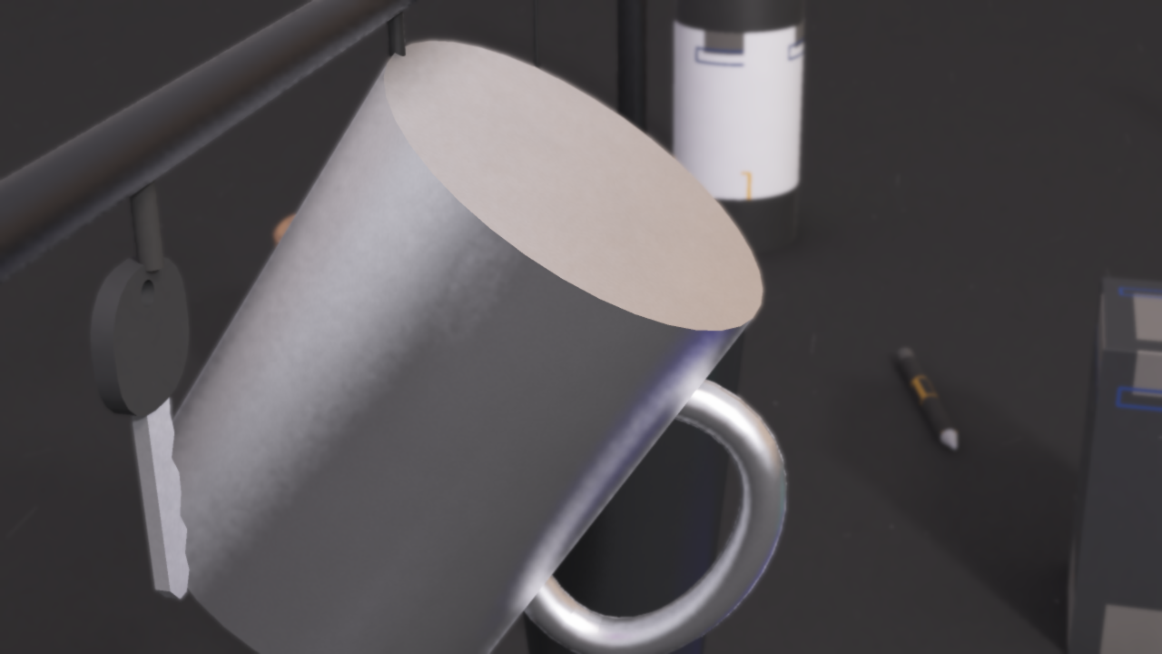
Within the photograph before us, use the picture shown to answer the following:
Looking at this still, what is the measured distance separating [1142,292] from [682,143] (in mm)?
497

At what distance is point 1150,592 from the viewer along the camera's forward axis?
0.705m

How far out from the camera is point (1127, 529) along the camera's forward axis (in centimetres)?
69.6

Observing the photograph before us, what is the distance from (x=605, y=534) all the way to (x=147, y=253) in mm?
217

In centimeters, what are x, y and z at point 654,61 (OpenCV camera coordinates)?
(7.2, -26.3, 168.6)

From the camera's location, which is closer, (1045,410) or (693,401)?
(693,401)

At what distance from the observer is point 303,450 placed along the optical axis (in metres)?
0.330

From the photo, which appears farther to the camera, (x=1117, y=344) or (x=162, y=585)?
(x=1117, y=344)

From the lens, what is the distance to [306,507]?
0.333 metres

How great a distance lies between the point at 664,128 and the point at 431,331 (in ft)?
3.851

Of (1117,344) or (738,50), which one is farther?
(738,50)

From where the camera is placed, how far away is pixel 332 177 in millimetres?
330

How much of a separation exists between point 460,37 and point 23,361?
0.854m

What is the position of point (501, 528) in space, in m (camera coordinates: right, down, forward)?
(-0.016, 0.040, 0.335)

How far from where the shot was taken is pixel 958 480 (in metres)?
0.872

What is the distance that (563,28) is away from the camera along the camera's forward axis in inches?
71.74

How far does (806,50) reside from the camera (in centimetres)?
171.8
